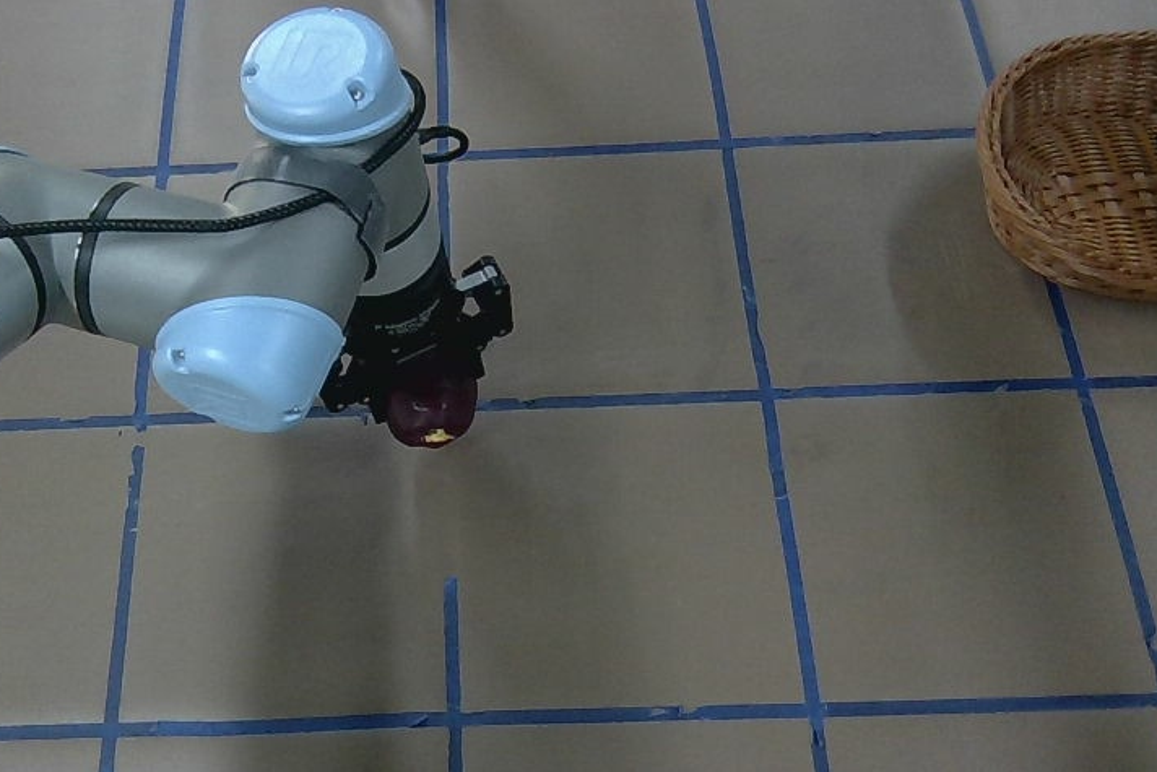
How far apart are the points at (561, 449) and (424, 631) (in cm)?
17.4
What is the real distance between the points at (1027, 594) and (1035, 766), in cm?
11.9
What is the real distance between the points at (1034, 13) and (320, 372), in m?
0.835
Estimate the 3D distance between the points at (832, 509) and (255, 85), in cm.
53.6
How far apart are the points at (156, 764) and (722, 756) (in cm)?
38.6
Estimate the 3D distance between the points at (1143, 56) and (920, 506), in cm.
42.6
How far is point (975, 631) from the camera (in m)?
0.796
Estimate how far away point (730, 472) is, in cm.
84.8
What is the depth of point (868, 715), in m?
0.772
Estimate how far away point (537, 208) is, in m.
0.952
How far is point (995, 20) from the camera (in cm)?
100.5
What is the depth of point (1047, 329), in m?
0.884
